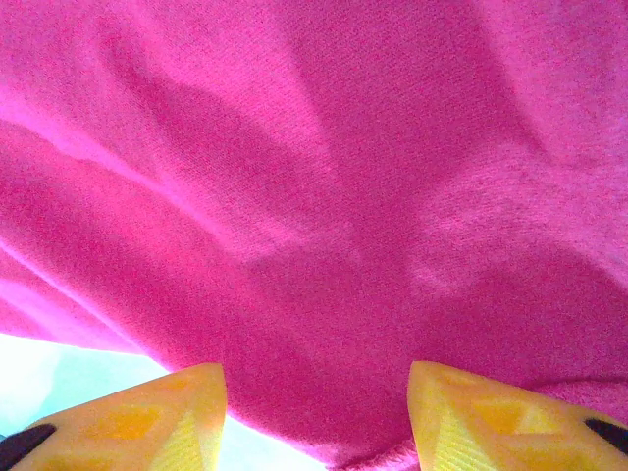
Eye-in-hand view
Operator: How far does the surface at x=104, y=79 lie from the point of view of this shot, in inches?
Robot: 3.8 inches.
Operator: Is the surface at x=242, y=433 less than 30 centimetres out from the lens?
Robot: Yes.
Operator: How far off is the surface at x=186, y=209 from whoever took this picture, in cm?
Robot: 10.1 centimetres.
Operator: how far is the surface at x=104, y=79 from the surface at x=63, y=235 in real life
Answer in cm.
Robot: 4.7 centimetres.
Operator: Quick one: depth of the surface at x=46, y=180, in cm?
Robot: 11.2 centimetres.
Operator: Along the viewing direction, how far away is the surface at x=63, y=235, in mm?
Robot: 111 millimetres.
